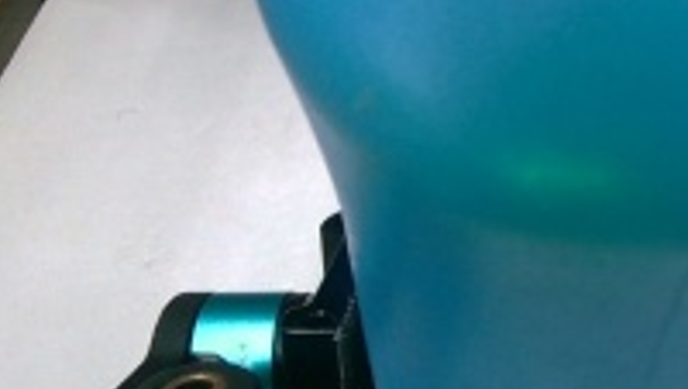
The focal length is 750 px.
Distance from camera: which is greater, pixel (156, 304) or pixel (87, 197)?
pixel (87, 197)
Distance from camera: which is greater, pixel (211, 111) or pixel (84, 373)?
pixel (211, 111)
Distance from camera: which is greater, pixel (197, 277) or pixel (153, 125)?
pixel (153, 125)
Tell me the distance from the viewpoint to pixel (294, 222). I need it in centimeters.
26.7
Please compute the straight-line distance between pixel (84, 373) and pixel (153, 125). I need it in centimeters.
10.8
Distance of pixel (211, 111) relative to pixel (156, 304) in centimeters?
9.2
